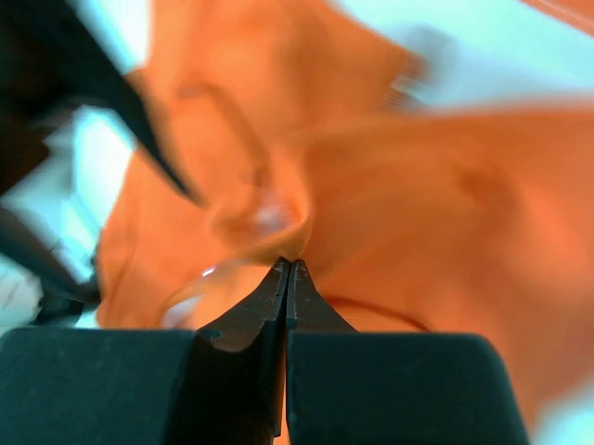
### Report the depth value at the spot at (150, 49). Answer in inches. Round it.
Estimated at 18 inches.

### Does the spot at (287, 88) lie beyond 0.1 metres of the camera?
Yes.

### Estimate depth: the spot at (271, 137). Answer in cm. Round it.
I'd say 33 centimetres.

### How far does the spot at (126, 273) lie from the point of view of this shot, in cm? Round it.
Its depth is about 48 centimetres.

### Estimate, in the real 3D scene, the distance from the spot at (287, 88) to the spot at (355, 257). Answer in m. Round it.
That's roughly 0.16 metres.

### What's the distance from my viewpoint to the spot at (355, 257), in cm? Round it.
26 centimetres from the camera.

